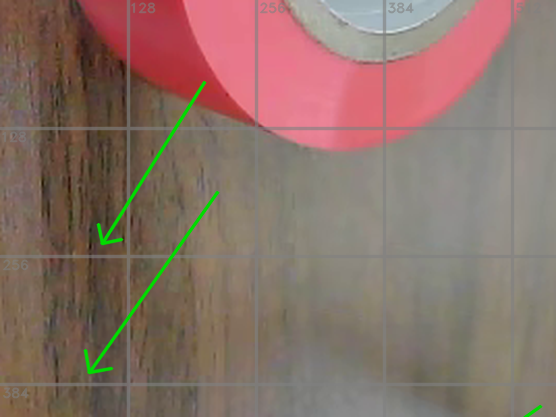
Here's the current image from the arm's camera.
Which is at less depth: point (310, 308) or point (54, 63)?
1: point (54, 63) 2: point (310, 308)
1
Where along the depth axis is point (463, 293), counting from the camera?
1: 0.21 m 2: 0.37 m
1
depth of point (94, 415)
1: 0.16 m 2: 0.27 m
1
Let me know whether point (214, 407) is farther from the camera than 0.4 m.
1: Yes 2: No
2
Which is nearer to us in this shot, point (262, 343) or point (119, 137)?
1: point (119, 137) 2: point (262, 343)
1
